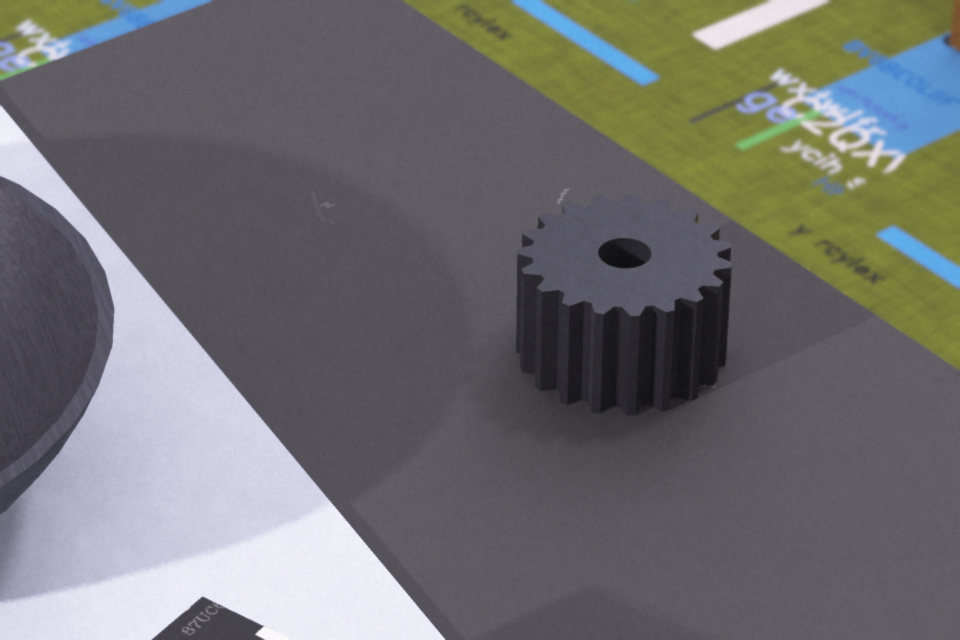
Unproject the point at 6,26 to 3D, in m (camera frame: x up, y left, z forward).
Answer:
(0.207, 0.334, 2.317)

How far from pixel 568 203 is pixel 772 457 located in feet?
0.223

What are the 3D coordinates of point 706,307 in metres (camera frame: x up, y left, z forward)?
(0.002, -0.044, 0.632)

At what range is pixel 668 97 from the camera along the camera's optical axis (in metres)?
2.244

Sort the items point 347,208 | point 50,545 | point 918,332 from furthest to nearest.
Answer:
point 918,332 > point 347,208 > point 50,545

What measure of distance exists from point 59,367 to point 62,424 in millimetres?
38

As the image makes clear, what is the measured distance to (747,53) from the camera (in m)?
2.291

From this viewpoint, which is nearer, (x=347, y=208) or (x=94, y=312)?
(x=94, y=312)

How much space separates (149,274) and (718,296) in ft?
0.398

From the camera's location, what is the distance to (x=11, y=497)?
56.7cm

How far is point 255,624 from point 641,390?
130mm

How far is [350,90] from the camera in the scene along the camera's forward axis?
731 mm

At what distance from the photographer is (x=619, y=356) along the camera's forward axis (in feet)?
2.068

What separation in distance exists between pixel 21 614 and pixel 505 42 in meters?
1.739

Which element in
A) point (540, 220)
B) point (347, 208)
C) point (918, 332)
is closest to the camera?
point (540, 220)

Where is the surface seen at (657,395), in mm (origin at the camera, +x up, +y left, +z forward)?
(-15, -34, 635)

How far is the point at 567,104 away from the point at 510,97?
1511 millimetres

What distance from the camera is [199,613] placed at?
20.92 inches

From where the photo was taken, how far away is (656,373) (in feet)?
2.073

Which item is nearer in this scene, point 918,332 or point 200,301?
point 200,301

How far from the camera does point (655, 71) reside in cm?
227.1

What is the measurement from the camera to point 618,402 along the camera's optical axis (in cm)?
63.7
